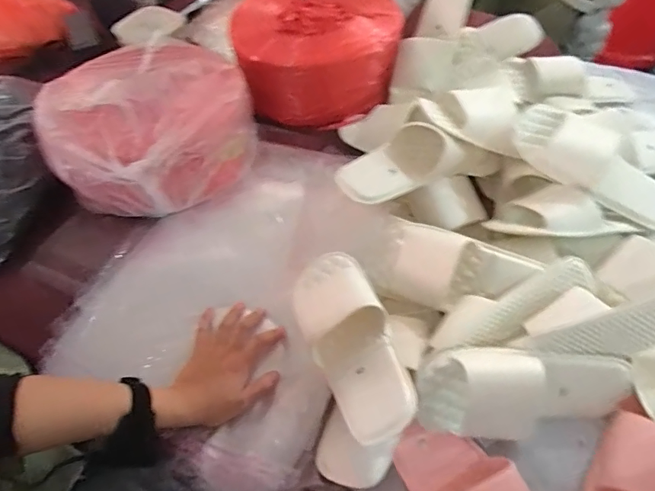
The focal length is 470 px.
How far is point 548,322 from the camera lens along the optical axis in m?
0.494

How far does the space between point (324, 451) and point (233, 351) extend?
152 millimetres

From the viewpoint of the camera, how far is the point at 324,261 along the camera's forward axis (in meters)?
0.600

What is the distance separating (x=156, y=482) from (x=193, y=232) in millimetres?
317

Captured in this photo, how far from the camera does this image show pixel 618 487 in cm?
44.3

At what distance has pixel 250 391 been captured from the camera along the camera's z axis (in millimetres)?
532

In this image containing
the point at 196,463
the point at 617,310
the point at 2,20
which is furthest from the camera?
the point at 2,20

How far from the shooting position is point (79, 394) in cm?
44.8

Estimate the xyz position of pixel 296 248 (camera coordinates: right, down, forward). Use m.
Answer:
(-0.043, 0.005, 0.660)

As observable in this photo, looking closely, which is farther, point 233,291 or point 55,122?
point 233,291

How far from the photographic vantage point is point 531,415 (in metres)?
0.510

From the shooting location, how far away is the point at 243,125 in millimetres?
651

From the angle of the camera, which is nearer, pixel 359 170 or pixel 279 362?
pixel 279 362

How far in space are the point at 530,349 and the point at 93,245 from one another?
0.577 metres

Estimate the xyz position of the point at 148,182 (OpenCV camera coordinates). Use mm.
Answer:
(-219, -77, 578)

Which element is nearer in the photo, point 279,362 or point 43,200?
point 279,362

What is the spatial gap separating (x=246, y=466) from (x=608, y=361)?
0.393 meters

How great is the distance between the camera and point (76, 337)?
1.864 ft

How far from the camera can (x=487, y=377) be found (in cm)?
47.9

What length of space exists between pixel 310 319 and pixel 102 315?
26.4 centimetres

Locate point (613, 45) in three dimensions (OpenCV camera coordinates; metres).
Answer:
(0.693, -0.484, 1.147)

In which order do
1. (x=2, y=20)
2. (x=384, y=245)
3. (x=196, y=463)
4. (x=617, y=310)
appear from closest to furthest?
(x=617, y=310) < (x=196, y=463) < (x=384, y=245) < (x=2, y=20)

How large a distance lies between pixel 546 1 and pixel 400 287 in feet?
2.804
